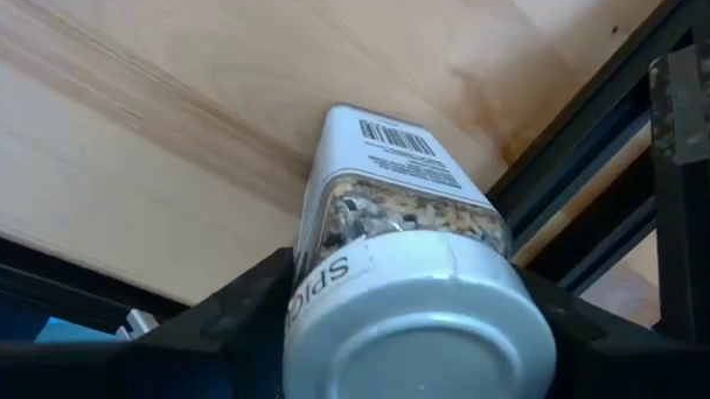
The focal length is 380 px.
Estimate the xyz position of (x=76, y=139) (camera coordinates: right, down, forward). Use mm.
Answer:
(-100, -22, 133)

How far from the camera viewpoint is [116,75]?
0.126 meters

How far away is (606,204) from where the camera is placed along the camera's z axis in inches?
7.37

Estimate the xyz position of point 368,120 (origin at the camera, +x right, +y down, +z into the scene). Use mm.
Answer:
(4, -27, 130)

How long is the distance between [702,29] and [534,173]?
0.229 ft

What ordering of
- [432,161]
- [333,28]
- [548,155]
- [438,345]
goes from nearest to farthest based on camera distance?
[438,345]
[432,161]
[333,28]
[548,155]

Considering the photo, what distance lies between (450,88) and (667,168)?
0.245 ft

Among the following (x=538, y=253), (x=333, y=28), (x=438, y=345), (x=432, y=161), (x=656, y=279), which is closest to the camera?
(x=438, y=345)

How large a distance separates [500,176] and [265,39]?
114 millimetres

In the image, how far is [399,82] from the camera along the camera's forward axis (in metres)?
0.143

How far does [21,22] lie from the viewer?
0.114m

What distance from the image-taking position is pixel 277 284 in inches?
3.05

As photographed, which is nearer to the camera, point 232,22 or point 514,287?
point 514,287

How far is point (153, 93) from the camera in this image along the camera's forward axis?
131 millimetres

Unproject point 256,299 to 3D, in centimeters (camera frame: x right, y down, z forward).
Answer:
(-1.8, 1.8, 7.0)

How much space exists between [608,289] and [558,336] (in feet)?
0.649

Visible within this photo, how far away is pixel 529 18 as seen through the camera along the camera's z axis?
0.139 metres

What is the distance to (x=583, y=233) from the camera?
19.2cm

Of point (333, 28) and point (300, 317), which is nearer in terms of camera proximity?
point (300, 317)

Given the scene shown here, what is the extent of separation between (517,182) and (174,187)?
14.2cm

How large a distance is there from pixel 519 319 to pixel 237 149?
11.7 centimetres

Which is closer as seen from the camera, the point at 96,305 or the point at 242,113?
the point at 242,113

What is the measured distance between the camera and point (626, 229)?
18.8cm
